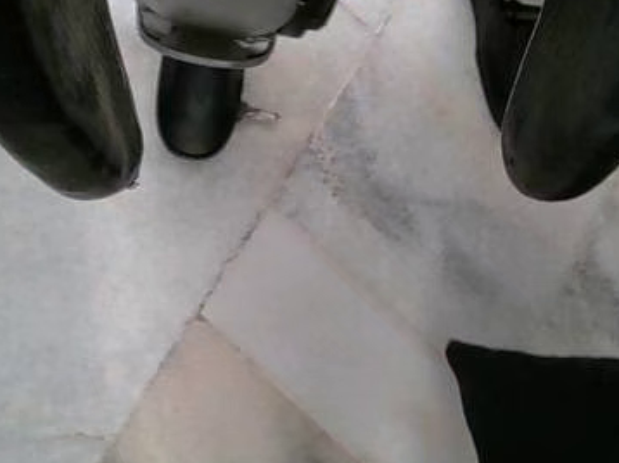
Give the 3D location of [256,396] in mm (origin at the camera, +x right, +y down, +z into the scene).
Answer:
(-48, 149, 628)

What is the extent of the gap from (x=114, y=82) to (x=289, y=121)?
0.550 meters

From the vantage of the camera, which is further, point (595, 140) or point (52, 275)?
point (52, 275)

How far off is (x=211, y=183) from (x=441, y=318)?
0.250 meters

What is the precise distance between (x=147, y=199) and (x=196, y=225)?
0.158ft

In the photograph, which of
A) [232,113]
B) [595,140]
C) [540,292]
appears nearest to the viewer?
[595,140]

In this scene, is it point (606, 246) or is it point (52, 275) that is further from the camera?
point (606, 246)

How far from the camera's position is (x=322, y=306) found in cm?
63.9

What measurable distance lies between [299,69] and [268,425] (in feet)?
1.070

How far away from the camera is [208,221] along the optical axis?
623 millimetres

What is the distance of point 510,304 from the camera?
26.54 inches

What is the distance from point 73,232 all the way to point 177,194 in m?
0.095

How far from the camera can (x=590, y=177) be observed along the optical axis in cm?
9.3

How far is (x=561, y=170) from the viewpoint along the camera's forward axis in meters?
0.093

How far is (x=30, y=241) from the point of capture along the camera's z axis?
598 mm

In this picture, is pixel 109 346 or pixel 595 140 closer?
pixel 595 140

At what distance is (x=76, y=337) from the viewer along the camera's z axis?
602 millimetres

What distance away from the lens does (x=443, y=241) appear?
2.172 feet

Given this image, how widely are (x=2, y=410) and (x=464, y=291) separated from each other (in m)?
0.428

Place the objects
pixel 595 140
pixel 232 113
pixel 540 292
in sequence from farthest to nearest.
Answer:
pixel 540 292, pixel 232 113, pixel 595 140

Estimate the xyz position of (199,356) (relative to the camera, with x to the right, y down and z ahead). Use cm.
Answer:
(-9.8, 11.2, 61.9)

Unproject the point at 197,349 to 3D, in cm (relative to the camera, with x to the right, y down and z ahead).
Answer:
(-9.9, 10.6, 61.9)

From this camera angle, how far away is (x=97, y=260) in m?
0.606
